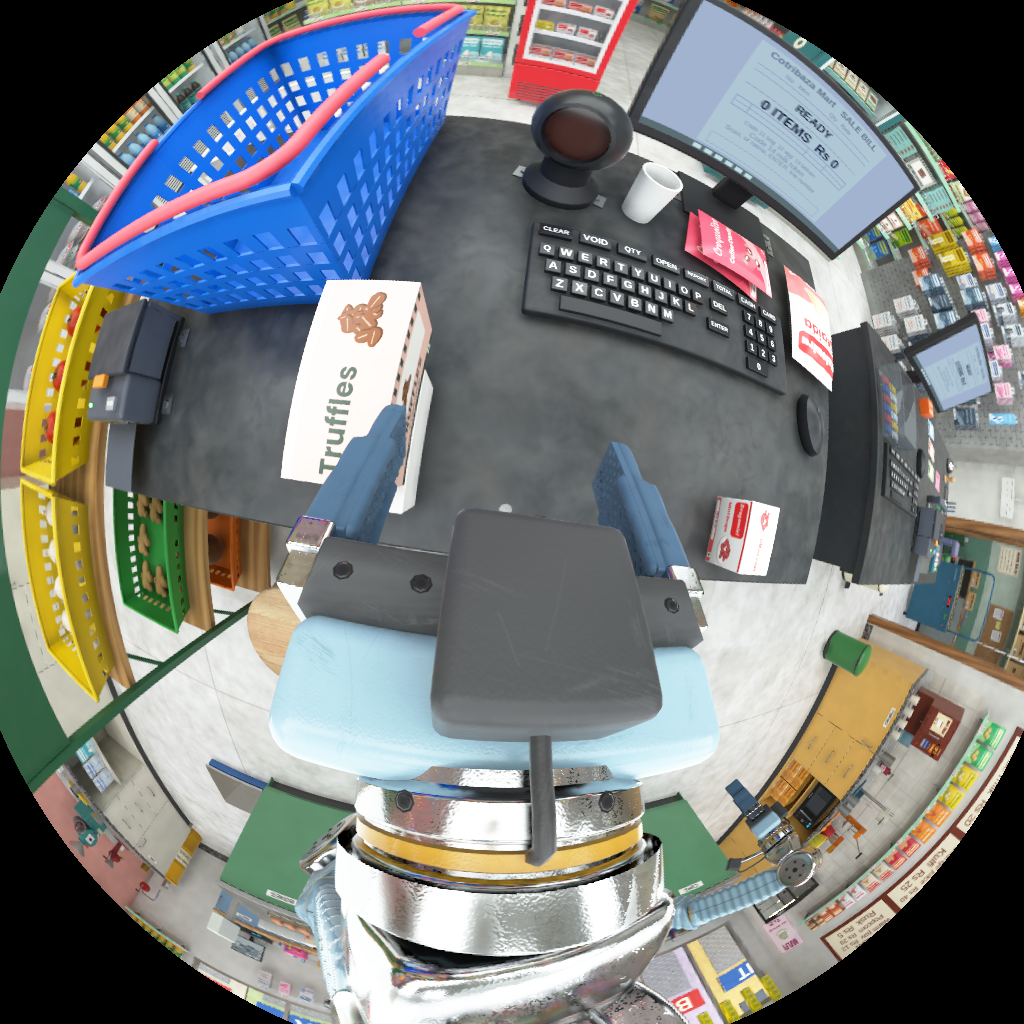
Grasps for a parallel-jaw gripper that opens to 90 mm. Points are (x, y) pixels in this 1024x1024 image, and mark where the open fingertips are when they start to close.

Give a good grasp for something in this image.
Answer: [[628, 173], [677, 205]]

